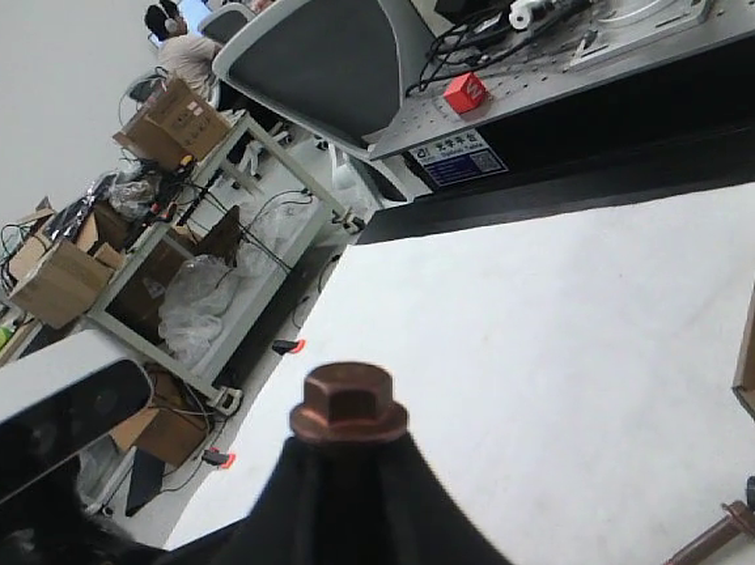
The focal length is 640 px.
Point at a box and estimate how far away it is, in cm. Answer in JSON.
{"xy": [67, 280], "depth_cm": 169.2}
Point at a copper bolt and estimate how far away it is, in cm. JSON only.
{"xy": [681, 563], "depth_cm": 32.8}
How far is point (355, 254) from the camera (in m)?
0.814
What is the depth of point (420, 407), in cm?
54.2
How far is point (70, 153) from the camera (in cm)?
296.7
